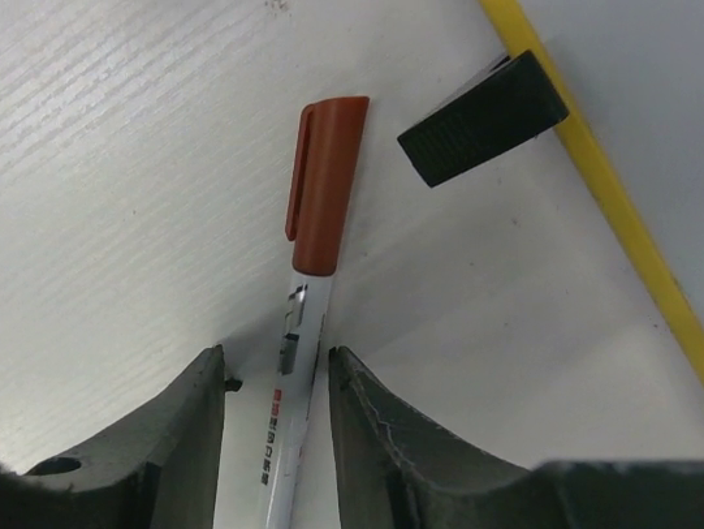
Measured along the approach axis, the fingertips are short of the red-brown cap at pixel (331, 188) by 0.020 meters.
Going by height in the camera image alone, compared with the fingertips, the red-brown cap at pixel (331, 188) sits higher.
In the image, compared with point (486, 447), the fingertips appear higher.
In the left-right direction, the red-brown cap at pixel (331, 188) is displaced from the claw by 0.013 meters right.
